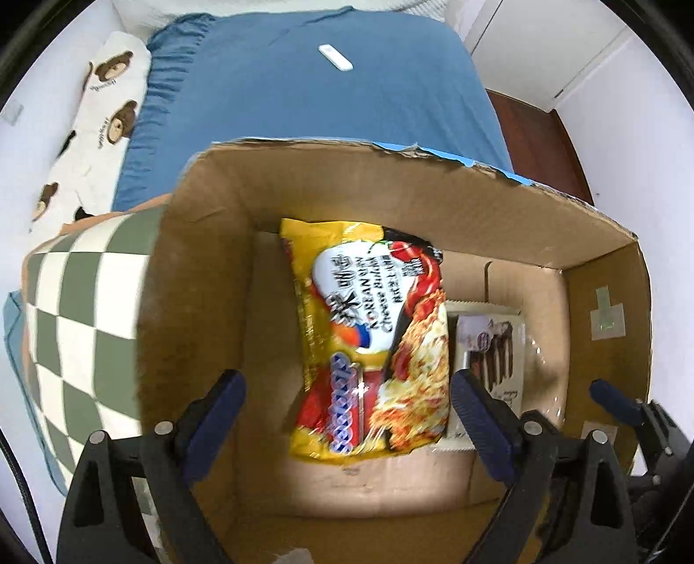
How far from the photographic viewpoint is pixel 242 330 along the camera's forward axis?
0.182 m

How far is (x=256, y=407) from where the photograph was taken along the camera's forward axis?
17.3cm

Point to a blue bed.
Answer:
(310,84)

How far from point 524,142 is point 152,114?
5.855ft

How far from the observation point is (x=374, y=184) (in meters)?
0.136

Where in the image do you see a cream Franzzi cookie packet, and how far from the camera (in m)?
(490, 344), 0.172 m

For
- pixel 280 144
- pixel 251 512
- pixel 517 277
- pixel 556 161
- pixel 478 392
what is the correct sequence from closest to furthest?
pixel 478 392 < pixel 280 144 < pixel 251 512 < pixel 517 277 < pixel 556 161

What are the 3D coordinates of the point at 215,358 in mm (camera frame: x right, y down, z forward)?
(-80, 46, 146)

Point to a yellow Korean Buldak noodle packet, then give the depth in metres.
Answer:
(371, 339), 0.152 metres

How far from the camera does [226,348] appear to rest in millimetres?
159

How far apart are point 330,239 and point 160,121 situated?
79.4 cm

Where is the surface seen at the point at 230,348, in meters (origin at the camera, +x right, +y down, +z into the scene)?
(-0.077, 0.043, 0.164)

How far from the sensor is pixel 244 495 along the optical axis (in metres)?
0.154

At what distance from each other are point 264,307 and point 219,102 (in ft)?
2.345

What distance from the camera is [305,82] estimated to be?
23.88 inches

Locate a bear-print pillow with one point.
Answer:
(94,128)

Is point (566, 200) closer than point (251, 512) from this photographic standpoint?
Yes

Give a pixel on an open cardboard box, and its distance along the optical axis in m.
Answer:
(389, 181), 0.133 m

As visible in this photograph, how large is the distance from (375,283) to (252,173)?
0.323 feet

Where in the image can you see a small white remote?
(336, 57)

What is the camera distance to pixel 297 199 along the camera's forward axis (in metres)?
0.154

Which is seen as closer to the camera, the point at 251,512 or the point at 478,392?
the point at 478,392

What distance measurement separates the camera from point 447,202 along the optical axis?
0.479ft
